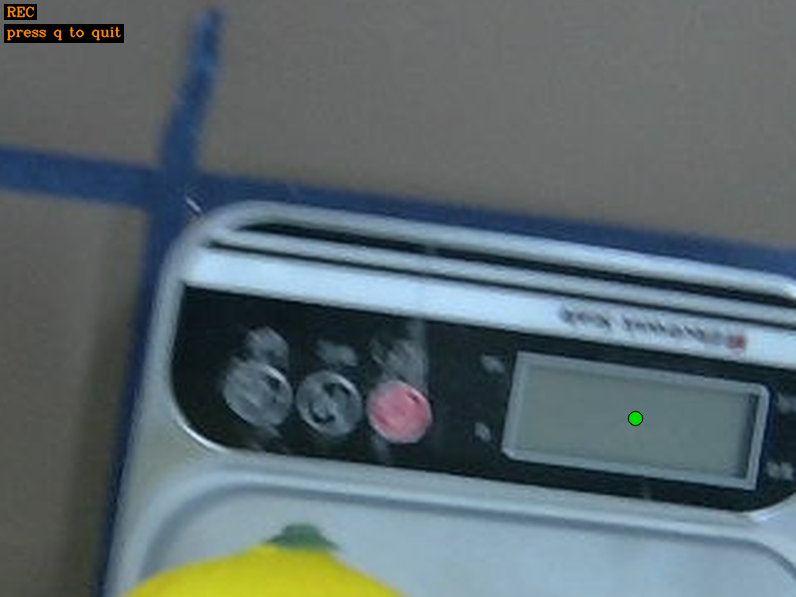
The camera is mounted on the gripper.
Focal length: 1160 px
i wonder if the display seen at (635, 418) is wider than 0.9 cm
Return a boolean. True
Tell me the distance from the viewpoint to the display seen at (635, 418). About 23.6 cm.
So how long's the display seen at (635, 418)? About 5.4 cm.
